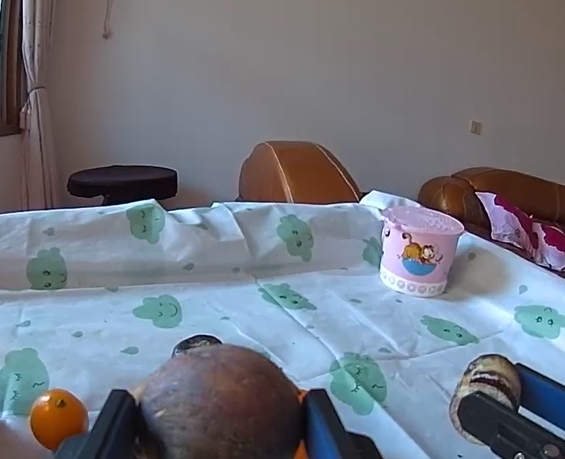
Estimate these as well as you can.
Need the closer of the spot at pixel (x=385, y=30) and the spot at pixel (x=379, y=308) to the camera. It's the spot at pixel (x=379, y=308).
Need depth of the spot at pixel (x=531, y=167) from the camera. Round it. About 283 centimeters.
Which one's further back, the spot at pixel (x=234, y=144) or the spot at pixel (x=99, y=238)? That would be the spot at pixel (x=234, y=144).
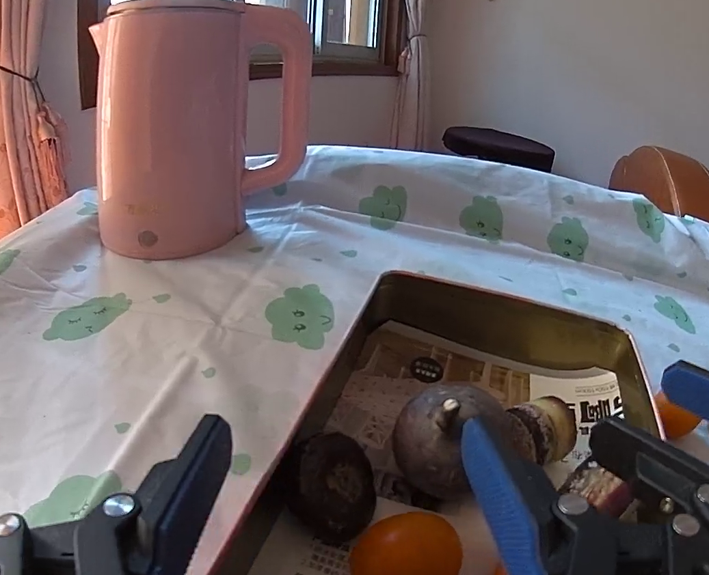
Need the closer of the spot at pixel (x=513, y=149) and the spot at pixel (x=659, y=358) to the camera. It's the spot at pixel (x=659, y=358).
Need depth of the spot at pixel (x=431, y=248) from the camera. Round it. About 35 centimeters.
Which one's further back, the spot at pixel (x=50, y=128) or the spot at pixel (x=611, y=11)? That would be the spot at pixel (x=611, y=11).
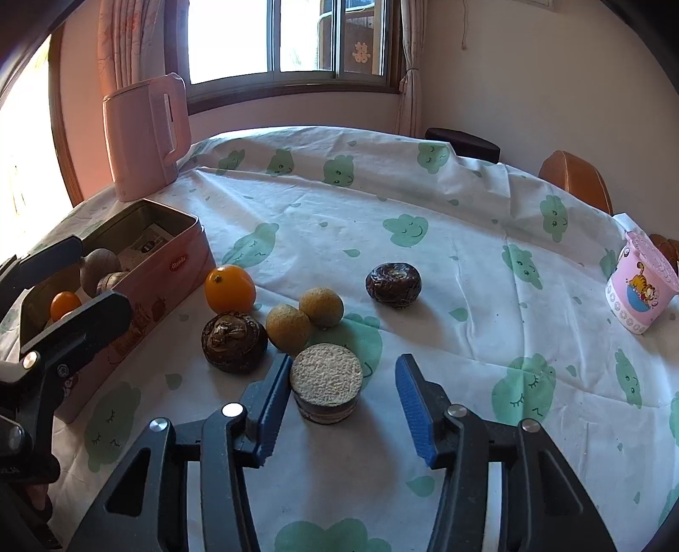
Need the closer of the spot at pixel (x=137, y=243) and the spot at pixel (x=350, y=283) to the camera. It's the spot at pixel (x=350, y=283).
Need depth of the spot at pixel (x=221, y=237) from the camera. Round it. About 23 centimeters.
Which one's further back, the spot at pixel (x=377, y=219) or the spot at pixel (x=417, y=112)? That would be the spot at pixel (x=417, y=112).
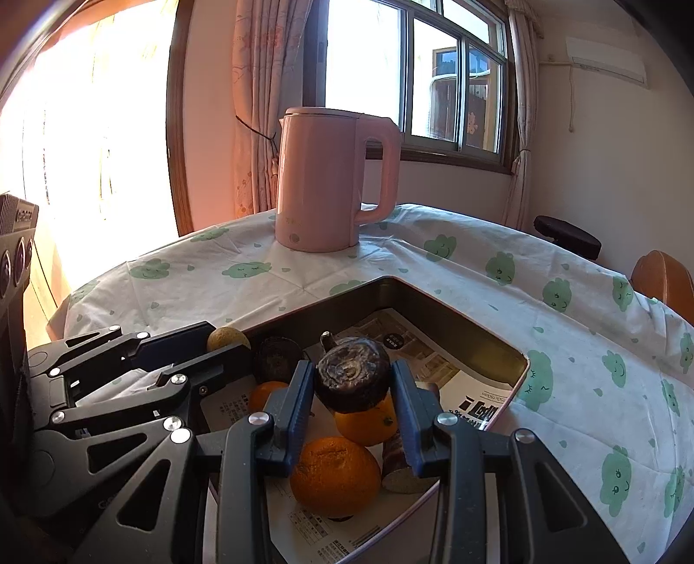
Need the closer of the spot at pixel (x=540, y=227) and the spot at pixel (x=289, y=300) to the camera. It's the spot at pixel (x=289, y=300).
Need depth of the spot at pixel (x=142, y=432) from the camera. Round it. About 6 centimeters.
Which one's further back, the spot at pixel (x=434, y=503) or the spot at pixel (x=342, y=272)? That would be the spot at pixel (x=342, y=272).
